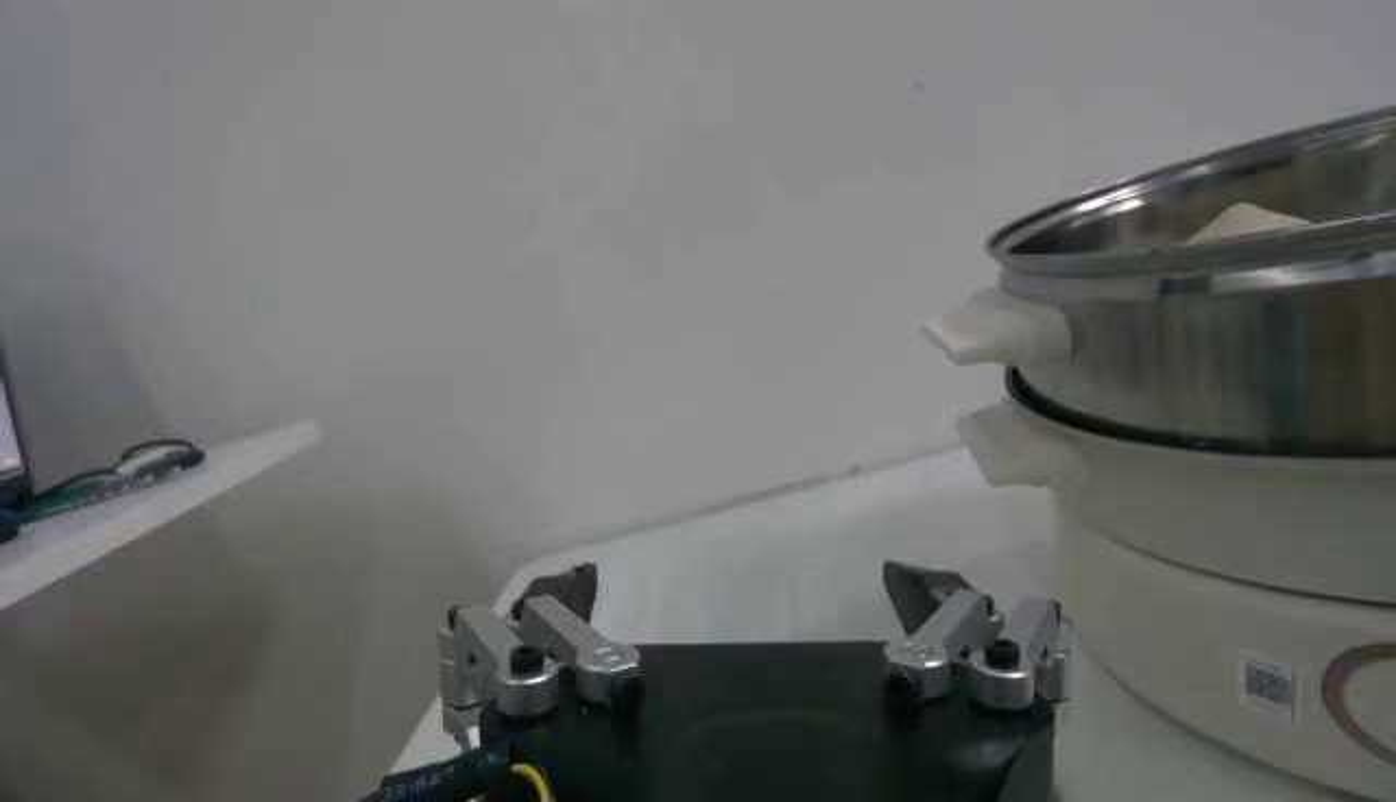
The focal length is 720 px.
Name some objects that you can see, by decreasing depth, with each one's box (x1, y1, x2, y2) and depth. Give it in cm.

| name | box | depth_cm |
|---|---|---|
| black monitor | [0, 351, 33, 510] | 61.7 |
| stainless steel steamer pot | [927, 107, 1396, 455] | 26.7 |
| white electric cooker | [927, 109, 1396, 802] | 23.9 |

